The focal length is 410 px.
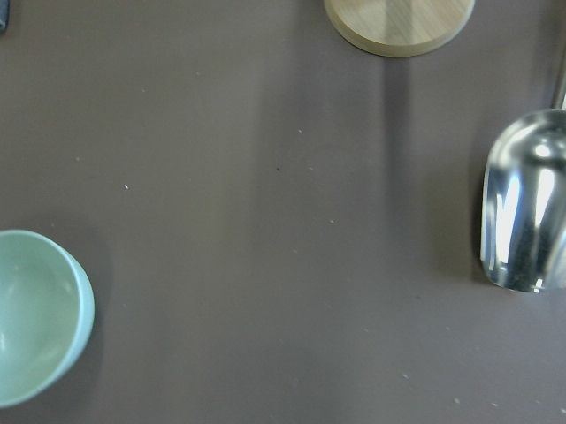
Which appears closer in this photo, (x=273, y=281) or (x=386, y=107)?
(x=273, y=281)

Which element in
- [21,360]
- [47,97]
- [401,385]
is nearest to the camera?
[401,385]

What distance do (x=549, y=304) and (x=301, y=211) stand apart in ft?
0.73

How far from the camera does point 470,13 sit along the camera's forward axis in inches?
16.06

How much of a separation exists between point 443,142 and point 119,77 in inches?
13.05

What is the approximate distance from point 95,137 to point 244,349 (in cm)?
25.6

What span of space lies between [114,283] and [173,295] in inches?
2.28

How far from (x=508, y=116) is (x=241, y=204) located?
0.856 ft

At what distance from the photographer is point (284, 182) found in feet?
1.26

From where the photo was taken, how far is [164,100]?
0.41m

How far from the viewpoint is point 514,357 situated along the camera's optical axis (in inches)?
13.07

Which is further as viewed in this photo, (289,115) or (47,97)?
(47,97)

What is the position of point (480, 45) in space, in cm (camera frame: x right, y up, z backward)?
(19.2, 16.2, -39.9)

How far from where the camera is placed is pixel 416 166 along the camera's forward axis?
0.38m

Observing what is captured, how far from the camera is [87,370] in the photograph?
0.36m

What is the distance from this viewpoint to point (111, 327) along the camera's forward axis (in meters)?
0.37

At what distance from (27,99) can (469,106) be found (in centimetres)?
44.7

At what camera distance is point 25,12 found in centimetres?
45.7

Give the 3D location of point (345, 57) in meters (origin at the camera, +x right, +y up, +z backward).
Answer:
(0.061, 0.153, -0.409)

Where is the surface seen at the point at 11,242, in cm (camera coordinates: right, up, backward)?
(-23.5, -2.8, -35.2)

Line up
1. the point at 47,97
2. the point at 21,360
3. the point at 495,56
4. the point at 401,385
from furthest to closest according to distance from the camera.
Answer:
the point at 47,97
the point at 495,56
the point at 21,360
the point at 401,385

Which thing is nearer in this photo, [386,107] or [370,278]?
[370,278]

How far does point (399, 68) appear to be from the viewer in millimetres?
401
